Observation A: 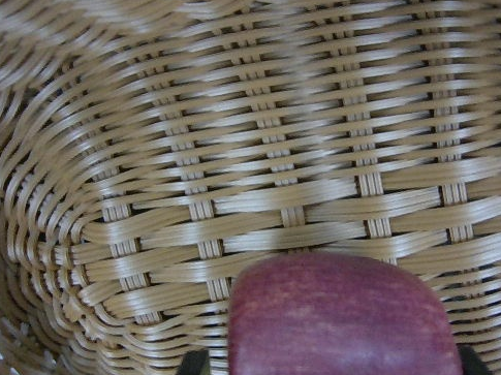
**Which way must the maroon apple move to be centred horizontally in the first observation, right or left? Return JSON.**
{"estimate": "left"}

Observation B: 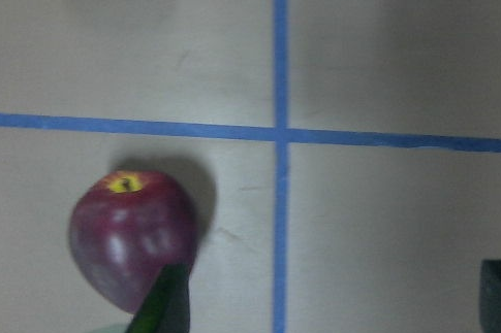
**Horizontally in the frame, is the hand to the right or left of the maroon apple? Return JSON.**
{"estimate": "right"}

